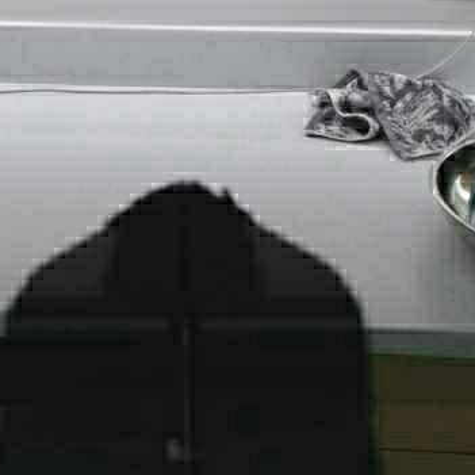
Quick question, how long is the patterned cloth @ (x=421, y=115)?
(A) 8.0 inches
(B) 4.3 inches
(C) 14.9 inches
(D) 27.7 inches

A

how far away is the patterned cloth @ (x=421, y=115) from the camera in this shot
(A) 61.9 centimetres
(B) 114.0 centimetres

B

